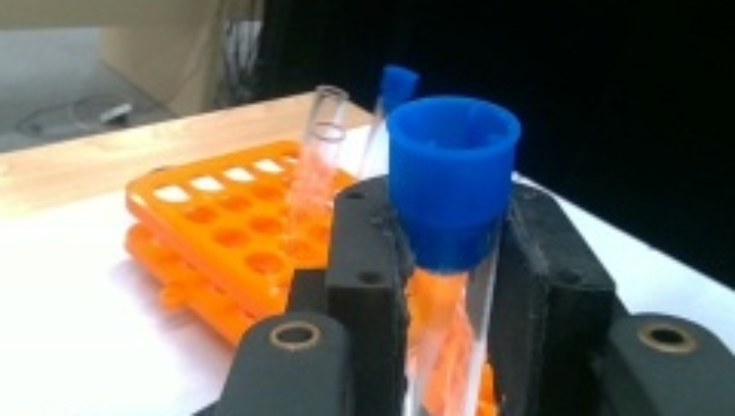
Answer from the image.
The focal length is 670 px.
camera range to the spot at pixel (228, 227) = 31.7 centimeters.
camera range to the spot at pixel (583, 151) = 117.3 centimeters.
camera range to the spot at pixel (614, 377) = 7.1 centimeters.
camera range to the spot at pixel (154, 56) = 200.0 centimeters.
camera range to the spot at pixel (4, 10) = 144.2 centimeters.
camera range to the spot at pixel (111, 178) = 45.5 centimeters.
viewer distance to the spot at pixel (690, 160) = 105.1 centimeters.
